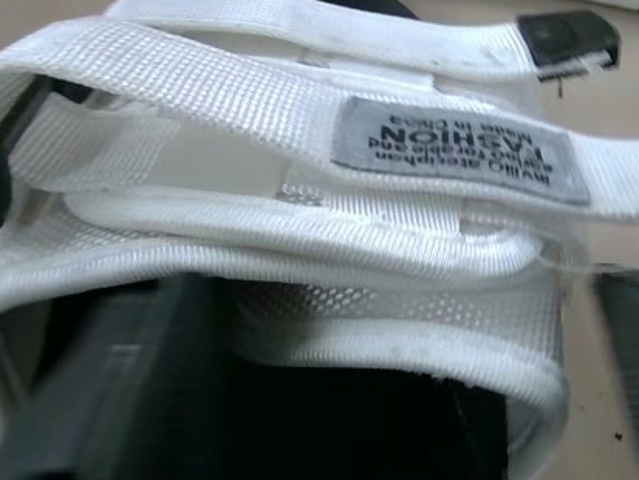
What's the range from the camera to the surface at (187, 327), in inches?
2.8 inches
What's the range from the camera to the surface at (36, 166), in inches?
3.5 inches
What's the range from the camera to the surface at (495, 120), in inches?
3.6 inches
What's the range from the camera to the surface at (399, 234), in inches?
3.2 inches
